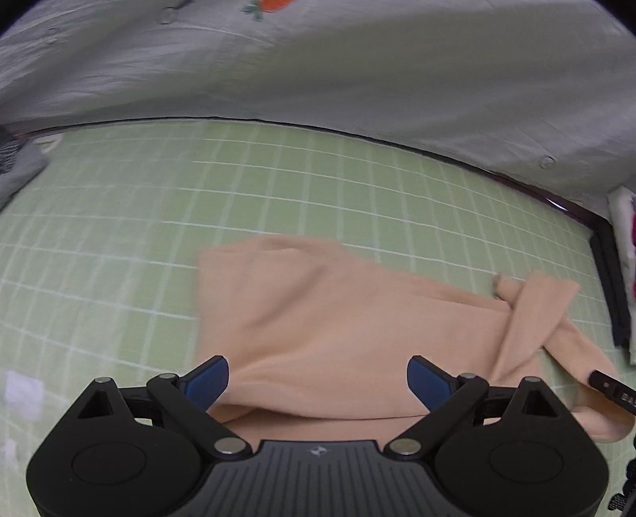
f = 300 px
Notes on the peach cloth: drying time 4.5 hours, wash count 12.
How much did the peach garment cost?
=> The photo can't tell us what the garment cost.
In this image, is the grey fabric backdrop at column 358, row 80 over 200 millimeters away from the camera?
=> yes
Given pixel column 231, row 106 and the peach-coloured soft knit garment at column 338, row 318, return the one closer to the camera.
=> peach-coloured soft knit garment at column 338, row 318
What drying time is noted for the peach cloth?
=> 4.5 hours
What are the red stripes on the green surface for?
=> The lines on the green surface are white, not red, and they form a grid.
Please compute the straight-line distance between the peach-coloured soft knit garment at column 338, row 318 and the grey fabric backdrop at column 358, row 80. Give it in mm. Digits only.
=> 286
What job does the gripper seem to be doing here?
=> Handling or folding a garment
